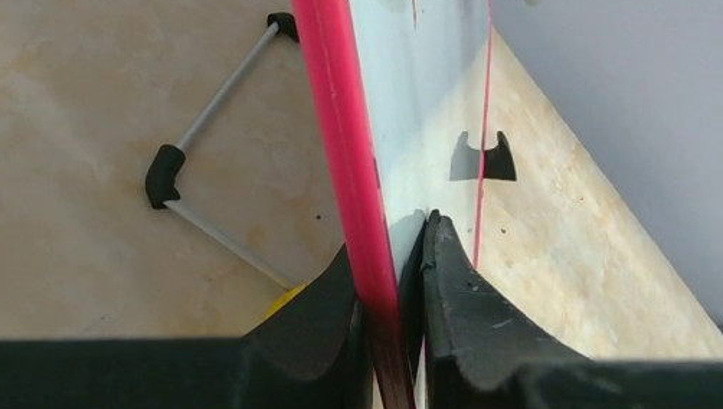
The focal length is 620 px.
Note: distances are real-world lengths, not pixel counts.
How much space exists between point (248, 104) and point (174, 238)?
0.084m

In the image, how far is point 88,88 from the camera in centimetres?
23.9

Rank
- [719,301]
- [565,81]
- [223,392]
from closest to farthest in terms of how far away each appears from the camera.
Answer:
[223,392]
[565,81]
[719,301]

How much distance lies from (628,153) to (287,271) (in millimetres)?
526

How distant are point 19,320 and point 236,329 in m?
0.075

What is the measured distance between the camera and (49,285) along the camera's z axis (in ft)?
0.659

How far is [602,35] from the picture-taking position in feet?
2.032

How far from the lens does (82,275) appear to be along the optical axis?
0.209 m

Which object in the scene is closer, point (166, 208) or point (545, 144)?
point (166, 208)

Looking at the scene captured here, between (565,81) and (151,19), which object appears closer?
(151,19)

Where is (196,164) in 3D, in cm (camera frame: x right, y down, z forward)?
(-6.7, -1.7, 26.0)

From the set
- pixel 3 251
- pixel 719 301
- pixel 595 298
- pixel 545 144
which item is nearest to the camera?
pixel 3 251

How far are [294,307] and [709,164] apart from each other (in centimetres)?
67.4

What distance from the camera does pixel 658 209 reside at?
27.35 inches

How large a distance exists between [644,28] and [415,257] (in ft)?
1.919

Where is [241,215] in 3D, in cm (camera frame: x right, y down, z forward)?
(-5.0, 0.4, 26.6)

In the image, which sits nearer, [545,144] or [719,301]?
[545,144]

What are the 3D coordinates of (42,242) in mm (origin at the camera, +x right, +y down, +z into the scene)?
(-101, 12, 204)

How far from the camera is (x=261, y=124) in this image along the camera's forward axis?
29.7 cm

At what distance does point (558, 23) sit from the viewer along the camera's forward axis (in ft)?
2.068

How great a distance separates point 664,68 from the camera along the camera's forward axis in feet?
2.010

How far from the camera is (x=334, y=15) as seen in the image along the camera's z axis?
0.073 meters

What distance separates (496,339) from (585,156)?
57.0 centimetres
